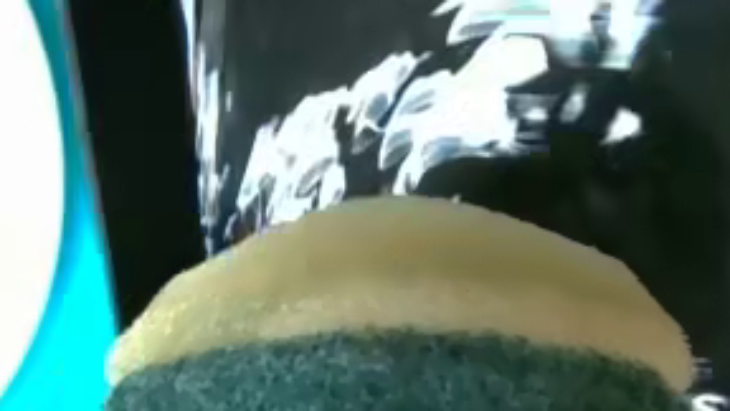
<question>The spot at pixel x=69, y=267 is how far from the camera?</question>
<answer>The depth is 19.9 centimetres.</answer>
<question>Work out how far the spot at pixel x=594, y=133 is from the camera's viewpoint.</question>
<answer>That's 15.8 centimetres.</answer>
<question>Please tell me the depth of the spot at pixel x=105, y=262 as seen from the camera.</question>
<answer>Somewhere near 14.9 centimetres.</answer>
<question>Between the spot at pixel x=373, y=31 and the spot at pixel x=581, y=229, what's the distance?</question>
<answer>Somewhere around 5.7 centimetres.</answer>
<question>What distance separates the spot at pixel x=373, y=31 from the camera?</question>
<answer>That's 16.6 centimetres.</answer>
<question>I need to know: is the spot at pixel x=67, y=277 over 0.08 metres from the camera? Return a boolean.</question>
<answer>true</answer>
